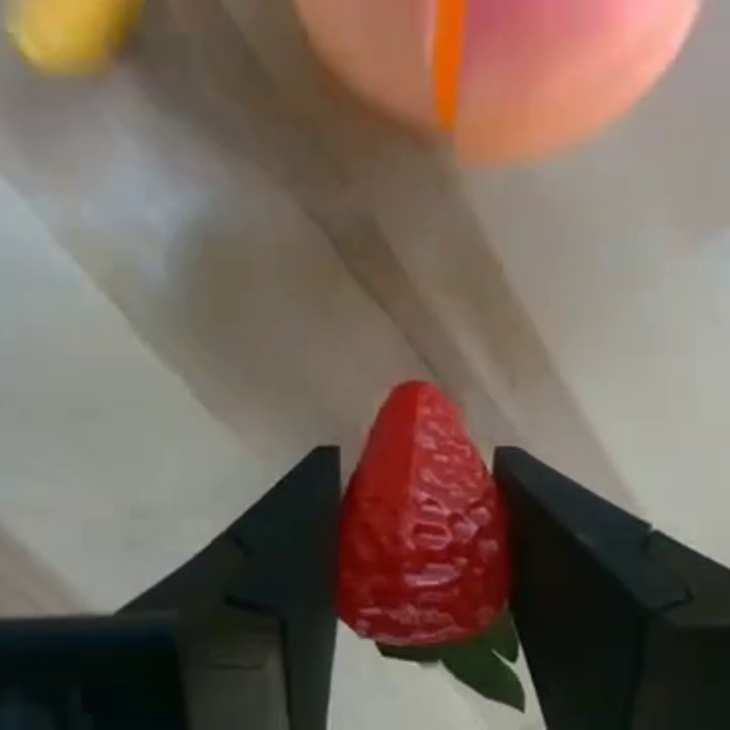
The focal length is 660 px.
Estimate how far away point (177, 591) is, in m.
0.061
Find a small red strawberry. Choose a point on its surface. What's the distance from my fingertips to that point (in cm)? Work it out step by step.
Where the fingertips would meet: at (436, 476), depth ≈ 10.9 cm
Small red strawberry: at (424, 568), depth ≈ 8.6 cm
Forward = object depth - fingertip depth = 8.6 - 10.9 = -2.3 cm
Right of the fingertips ≈ -0.4 cm
Down from the fingertips ≈ 0.8 cm
Distance = √(forward² + right² + down²) = √((-2.3)² + (-0.4)² + 0.8²) = 2.5 cm
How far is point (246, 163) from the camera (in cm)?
11.0
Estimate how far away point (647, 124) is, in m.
0.116
